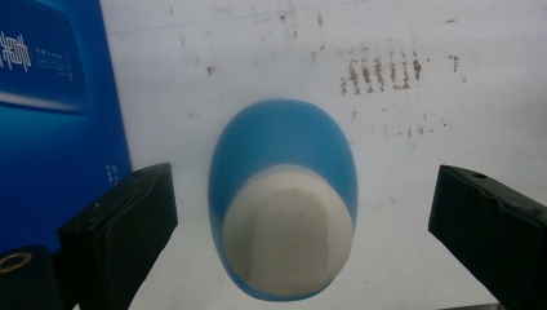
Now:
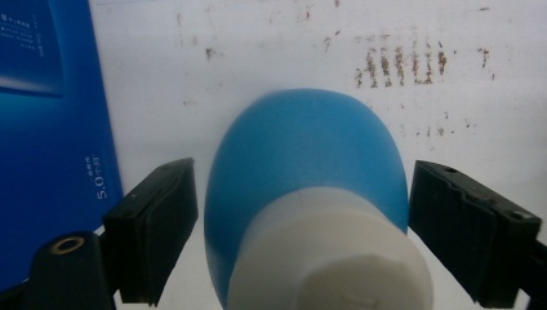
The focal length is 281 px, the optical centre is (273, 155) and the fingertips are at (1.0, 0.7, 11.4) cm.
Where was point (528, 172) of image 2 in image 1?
[504, 164]
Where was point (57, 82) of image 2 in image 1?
[82, 101]
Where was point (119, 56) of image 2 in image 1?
[132, 77]
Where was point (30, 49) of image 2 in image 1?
[62, 76]
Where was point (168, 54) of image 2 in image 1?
[174, 73]
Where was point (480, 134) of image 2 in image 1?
[457, 132]
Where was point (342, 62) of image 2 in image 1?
[328, 73]
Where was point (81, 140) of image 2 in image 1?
[102, 150]
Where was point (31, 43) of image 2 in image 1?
[63, 71]
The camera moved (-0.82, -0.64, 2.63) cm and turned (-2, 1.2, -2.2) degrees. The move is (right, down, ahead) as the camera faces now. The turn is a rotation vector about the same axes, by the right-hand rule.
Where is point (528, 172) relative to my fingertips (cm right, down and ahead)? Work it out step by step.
In image 1: (504, 164)
Lens distortion: small
Without the rotation = (504, 164) rotated by (2, -1.2, 2.2) degrees = (494, 163)
Shift in x = 494 - 528 = -34 px
Pixels from centre = 494 - 273 = 221 px
Depth = (focal length * move right - pixels from centre * move ahead) / shift = (281 * (-0.82) - 221 * 2.63) / (-34) = (-230.42 - 581.23) / (-34) = -811.65 / (-34) = 23.9 cm
Right of the camera ~ 21.9 cm
Down from the camera ~ 1.5 cm
From the fingertips = (right, down, depth) - fingertips = (21.9, 1.5, 23.9) - (1.0, 0.7, 11.4) = (20.9, 0.8, 12.5) cm
Between the fingers? no
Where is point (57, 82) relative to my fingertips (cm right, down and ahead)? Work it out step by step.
In image 1: (82, 101)
Lens distortion: small
Without the rotation = (82, 101) rotated by (2, -1.2, 2.2) degrees = (74, 82)
Shift in x = 74 - 57 = 17 px
Pixels from centre = 74 - 273 = -199 px
Depth = (focal length * move right - pixels from centre * move ahead) / shift = (281 * (-0.82) - (-199) * 2.63) / 17 = (-230.42 - (-523.37)) / 17 = 292.95 / 17 = 17.2 cm
Right of the camera ~ -13.4 cm
Down from the camera ~ -4.5 cm
From the fingertips = (right, down, depth) - fingertips = (-13.4, -4.5, 17.2) - (1.0, 0.7, 11.4) = (-14.4, -5.2, 5.8) cm
Between the fingers? no
